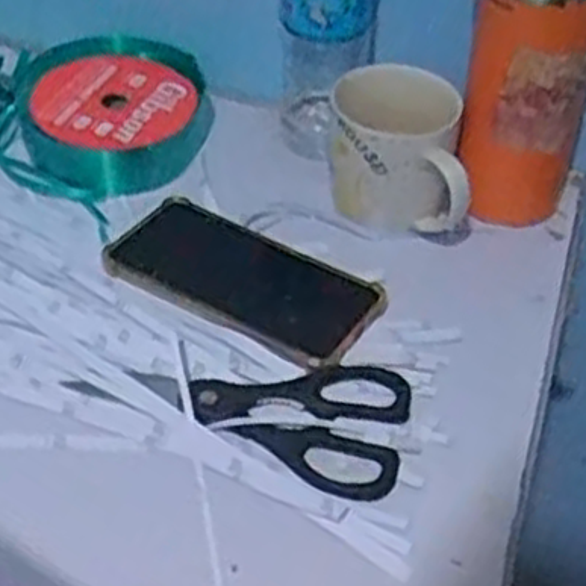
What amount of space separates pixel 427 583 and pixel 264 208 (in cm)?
31.1

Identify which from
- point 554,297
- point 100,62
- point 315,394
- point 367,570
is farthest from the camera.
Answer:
point 100,62

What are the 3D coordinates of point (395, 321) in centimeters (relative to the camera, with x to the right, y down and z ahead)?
(6.4, 1.8, 63.2)

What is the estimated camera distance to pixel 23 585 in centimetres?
50.1

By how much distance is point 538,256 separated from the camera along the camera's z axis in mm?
683

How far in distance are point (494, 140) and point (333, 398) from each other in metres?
0.231

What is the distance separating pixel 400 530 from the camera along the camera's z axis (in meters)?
0.525

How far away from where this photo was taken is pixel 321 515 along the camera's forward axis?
528 mm

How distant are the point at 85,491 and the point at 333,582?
13.7cm

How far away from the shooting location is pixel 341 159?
662mm

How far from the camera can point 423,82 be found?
2.212 feet

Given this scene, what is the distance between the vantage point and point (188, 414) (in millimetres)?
569

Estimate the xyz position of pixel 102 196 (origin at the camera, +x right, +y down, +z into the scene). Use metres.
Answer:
(-0.132, -0.067, 0.717)

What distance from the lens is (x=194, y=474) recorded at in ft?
1.779

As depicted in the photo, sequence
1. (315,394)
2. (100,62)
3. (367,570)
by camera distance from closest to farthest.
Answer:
1. (367,570)
2. (315,394)
3. (100,62)

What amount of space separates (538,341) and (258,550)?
9.08 inches

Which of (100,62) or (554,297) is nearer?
(554,297)

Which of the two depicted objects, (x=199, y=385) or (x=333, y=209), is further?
(x=333, y=209)

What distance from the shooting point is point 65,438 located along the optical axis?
0.562 metres

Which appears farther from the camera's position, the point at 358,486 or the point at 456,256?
the point at 456,256

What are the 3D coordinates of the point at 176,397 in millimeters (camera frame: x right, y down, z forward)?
(-64, 58, 577)

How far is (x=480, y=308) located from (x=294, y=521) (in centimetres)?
20.1

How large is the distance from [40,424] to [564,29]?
379 mm
